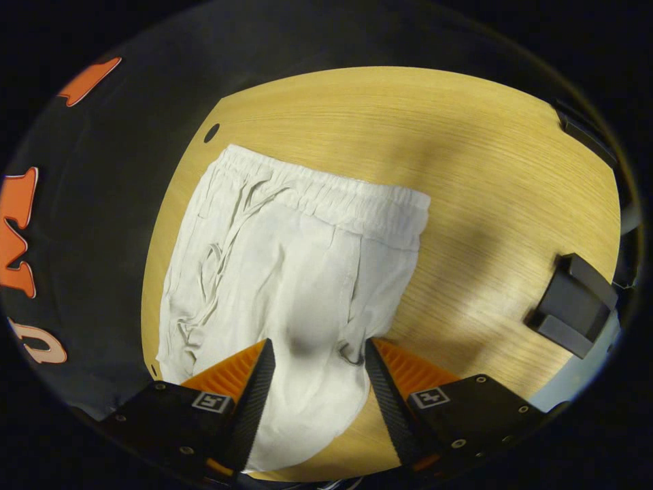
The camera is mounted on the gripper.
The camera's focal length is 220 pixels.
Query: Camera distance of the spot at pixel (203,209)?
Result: Close to 281 mm.
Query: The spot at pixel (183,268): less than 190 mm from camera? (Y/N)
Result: N
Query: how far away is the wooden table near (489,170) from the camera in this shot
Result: 114 mm or so.
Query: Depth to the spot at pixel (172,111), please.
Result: Around 330 mm.
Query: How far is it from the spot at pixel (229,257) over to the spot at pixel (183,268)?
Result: ~139 mm
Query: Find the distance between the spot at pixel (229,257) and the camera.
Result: Close to 220 mm.
